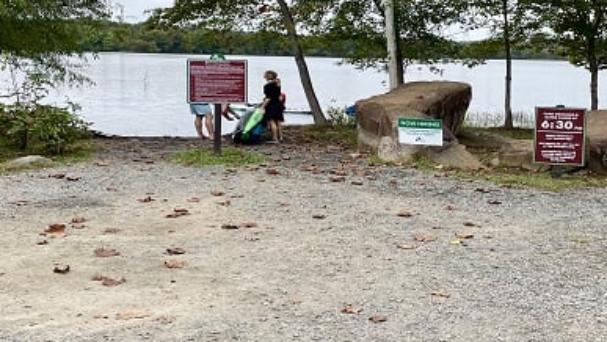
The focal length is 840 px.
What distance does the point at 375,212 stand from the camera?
347 inches

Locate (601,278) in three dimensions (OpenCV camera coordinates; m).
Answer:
(2.18, 0.79, 6.04)

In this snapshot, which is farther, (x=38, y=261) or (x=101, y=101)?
(x=101, y=101)

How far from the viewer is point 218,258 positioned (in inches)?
269

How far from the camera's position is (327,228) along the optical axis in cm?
800

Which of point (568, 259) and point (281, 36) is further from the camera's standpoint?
point (281, 36)

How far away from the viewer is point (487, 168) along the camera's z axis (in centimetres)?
1238

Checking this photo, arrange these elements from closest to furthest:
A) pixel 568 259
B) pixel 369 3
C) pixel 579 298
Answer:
1. pixel 579 298
2. pixel 568 259
3. pixel 369 3

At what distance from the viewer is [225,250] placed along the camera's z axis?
712 cm

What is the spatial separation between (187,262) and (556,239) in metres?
3.24

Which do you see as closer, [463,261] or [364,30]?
[463,261]

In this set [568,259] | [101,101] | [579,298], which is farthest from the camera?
[101,101]

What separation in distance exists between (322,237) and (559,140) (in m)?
5.39

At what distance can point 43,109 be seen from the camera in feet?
46.5

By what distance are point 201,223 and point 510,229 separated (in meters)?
2.95

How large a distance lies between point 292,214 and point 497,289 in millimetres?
3272

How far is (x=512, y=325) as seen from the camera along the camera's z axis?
16.4 ft

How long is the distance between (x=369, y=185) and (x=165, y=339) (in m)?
6.08

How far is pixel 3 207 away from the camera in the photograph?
29.6 ft

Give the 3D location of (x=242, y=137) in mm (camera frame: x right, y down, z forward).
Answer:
(-1089, -619, 15564)

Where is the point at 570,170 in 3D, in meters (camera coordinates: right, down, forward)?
(3.85, 0.00, 11.89)

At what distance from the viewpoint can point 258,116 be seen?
15.7 m

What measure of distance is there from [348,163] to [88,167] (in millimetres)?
3709
